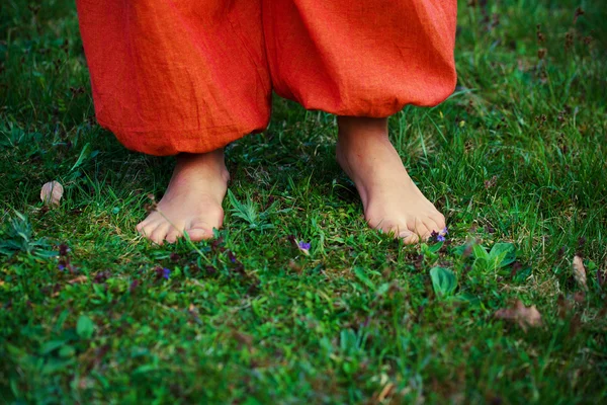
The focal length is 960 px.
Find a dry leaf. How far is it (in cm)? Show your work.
Pixel: (520, 315)
Opposite edges: (496, 311), (540, 318)
Size in pixels = √((540 - 496)² + (318 - 311)²) = 45 px
Real size ≈ 5.0 cm
Distance from the camera = focal length · real size / size in pixels = 960 · 5.0 / 45 = 106.7 cm
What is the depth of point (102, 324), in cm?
102.8
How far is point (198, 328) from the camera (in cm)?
103.0
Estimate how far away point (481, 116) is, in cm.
150.6
